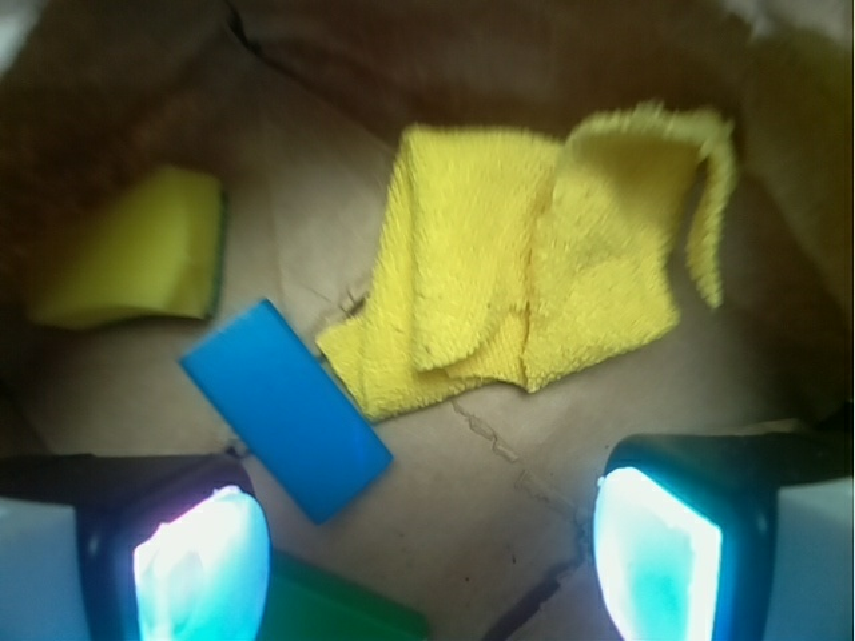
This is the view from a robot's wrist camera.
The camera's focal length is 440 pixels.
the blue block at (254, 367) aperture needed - 0.028 meters
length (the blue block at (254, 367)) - 0.059 meters
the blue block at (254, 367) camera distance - 0.120 meters
